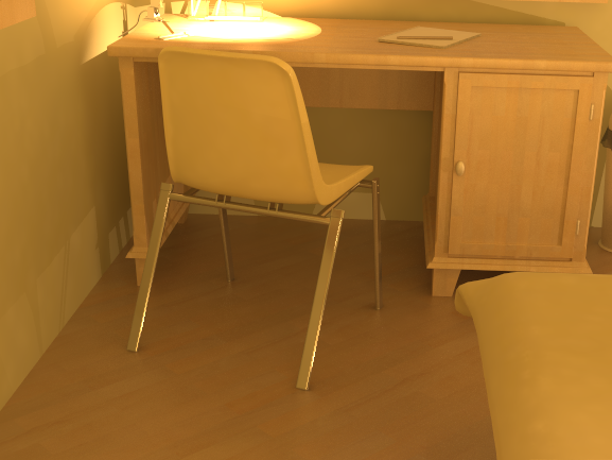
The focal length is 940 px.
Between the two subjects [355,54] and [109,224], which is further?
[109,224]

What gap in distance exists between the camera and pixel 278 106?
2.23 m

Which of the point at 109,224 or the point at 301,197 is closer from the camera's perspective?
the point at 301,197

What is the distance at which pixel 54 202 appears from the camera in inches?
101

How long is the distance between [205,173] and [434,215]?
101 centimetres

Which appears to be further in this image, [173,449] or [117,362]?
[117,362]

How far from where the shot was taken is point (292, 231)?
337 centimetres

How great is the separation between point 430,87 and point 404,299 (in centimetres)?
82

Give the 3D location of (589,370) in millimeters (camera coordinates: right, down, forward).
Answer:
(467, 230, 1511)

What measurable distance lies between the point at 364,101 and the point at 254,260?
68 cm

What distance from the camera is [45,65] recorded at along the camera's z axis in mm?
2492

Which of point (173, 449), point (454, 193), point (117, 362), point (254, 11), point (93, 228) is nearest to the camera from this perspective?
point (173, 449)

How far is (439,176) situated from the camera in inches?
107

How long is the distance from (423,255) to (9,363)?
142 centimetres

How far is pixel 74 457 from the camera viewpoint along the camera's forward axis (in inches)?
80.4

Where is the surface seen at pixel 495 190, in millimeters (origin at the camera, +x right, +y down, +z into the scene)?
(549, -114, 2702)

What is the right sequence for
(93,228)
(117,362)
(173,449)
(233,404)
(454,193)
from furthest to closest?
(93,228) > (454,193) > (117,362) > (233,404) > (173,449)

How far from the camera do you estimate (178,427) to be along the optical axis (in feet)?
7.05

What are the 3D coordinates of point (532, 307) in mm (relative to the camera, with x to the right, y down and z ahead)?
(428, 145, 1744)

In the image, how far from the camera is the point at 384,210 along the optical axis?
3.48 m

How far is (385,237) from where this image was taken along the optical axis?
3.31 metres

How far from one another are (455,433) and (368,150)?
1502 millimetres

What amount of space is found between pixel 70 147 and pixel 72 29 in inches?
12.7
